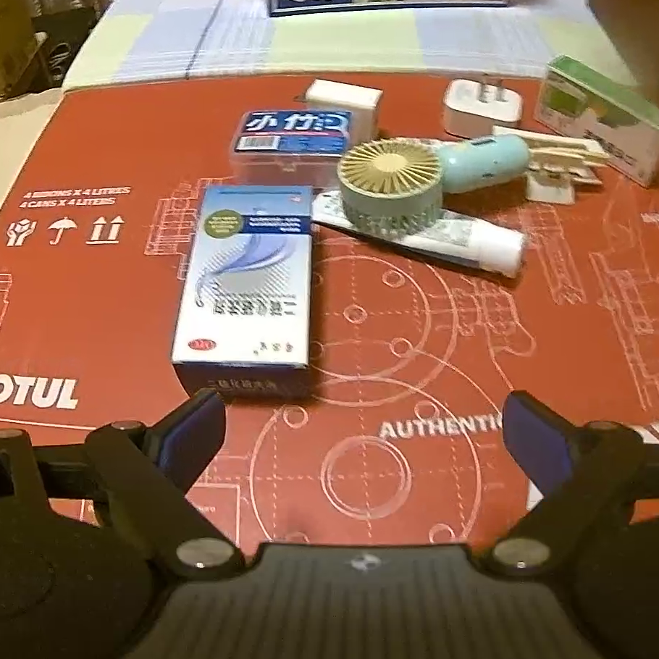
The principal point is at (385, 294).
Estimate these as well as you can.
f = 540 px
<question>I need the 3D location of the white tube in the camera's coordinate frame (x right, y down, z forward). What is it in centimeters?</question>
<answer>5.2, -1.4, 31.5</answer>
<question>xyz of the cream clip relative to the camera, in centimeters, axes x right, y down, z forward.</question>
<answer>13.8, -7.3, 35.5</answer>
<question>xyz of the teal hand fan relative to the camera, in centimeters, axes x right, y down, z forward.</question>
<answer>3.0, -5.0, 31.0</answer>
